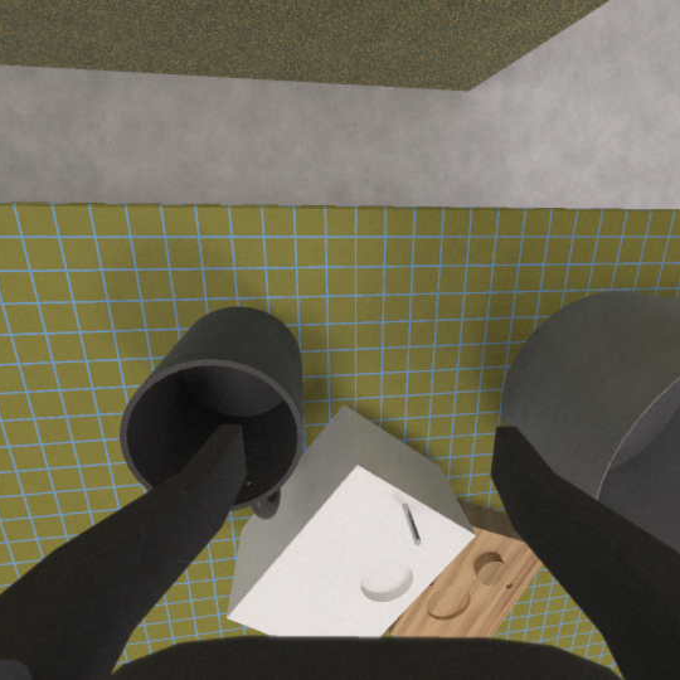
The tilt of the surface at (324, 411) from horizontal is 0 degrees.
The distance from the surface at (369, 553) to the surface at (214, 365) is 16.4 cm.
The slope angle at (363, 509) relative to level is 0 degrees.
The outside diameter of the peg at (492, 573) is 2.6 cm.
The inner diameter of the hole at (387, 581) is 3.6 cm.
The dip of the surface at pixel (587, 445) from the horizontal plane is 86 degrees.
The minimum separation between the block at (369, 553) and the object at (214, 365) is 1.5 cm.
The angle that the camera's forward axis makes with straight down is 19 degrees.
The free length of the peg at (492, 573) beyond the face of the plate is 1.0 cm.
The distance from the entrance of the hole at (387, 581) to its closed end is 0.7 cm.
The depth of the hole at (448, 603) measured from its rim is 0.4 cm.
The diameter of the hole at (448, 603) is 4.0 cm.
